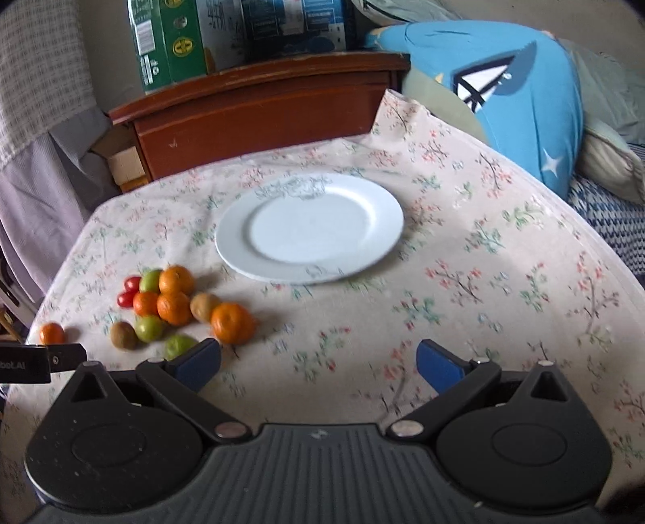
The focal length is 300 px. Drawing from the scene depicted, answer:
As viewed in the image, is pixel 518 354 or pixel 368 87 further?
pixel 368 87

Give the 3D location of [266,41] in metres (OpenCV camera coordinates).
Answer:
(-0.119, -0.522, 0.528)

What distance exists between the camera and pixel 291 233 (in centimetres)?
32.0

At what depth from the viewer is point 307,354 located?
0.21 meters

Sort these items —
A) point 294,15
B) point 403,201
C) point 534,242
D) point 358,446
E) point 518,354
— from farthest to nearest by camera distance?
point 294,15 → point 403,201 → point 534,242 → point 518,354 → point 358,446

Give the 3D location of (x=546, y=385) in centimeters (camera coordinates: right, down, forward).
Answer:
(6.8, 3.4, 6.6)

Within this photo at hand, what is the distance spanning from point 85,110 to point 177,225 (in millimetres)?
509

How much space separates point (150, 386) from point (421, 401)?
0.16 meters

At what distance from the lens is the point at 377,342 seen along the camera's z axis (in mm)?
216

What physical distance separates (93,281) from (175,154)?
0.26 m

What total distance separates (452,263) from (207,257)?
254mm

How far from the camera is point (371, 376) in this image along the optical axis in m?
0.20

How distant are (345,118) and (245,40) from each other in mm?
361

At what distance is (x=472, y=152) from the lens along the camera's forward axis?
0.28 m

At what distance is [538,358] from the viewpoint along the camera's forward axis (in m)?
0.18

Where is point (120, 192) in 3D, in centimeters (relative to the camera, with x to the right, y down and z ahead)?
(-47.3, -18.8, 58.6)

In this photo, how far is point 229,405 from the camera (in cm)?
18.8

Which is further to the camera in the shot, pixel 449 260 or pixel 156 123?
pixel 156 123

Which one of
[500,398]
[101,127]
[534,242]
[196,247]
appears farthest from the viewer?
[101,127]

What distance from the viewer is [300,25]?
0.48 m

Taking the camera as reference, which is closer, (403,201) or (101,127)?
(403,201)

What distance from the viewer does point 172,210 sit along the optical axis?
1.317 feet

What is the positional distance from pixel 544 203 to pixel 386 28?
18.31 inches
